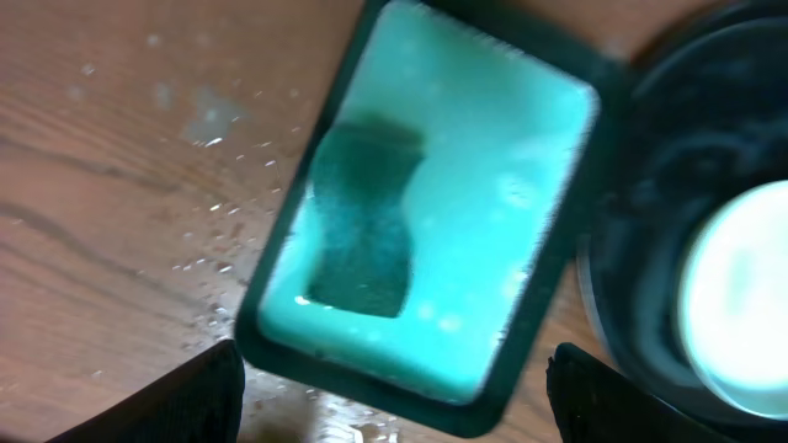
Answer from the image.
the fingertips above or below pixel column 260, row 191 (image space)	below
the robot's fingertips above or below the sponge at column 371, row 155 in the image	below
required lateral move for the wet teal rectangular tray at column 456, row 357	right
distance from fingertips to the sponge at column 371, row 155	18.1 centimetres
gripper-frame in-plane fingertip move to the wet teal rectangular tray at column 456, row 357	right 4.4 centimetres, down 14.7 centimetres
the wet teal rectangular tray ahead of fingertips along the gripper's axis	15.0 centimetres
